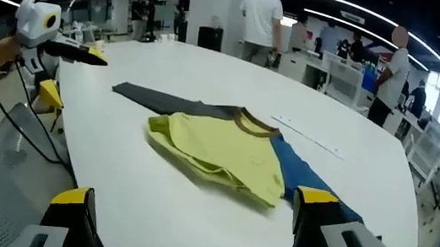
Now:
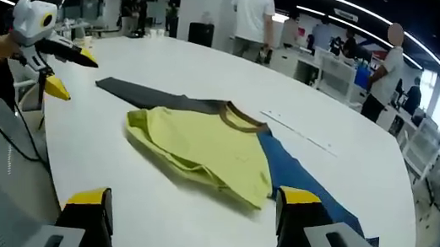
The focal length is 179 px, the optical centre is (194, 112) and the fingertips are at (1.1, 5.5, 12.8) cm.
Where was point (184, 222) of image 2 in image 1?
[206, 219]
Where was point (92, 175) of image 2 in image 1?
[116, 177]
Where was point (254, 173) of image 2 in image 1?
[268, 175]
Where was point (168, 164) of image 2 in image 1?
[190, 167]
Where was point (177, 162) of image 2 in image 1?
[199, 165]
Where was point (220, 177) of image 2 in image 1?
[239, 178]
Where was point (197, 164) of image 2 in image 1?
[218, 167]
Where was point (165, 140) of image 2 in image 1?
[186, 144]
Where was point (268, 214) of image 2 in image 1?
[282, 212]
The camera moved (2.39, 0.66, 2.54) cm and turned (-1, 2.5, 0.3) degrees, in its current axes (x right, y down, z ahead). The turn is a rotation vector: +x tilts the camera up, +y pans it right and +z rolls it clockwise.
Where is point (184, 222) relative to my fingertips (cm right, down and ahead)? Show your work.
Match in image 1: (206, 219)
Lens distortion: too large to triangulate
Estimated depth: about 22.4 cm
Right of the camera: about -1.4 cm
Down from the camera: about 15.9 cm
From the fingertips = (right, down, depth) - fingertips = (-1.4, 15.9, 22.4) - (1.1, 5.5, 12.8) = (-2.5, 10.4, 9.6) cm
Would the fingertips close on that exact spot? no
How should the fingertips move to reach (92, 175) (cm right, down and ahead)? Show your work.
Match in image 1: (116, 177)
Lens distortion: too large to triangulate
Estimated depth: about 26.6 cm
Right of the camera: about -18.0 cm
Down from the camera: about 11.2 cm
From the fingertips = (right, down, depth) - fingertips = (-18.0, 11.2, 26.6) - (1.1, 5.5, 12.8) = (-19.1, 5.7, 13.8) cm
Would the fingertips close on that exact spot? no
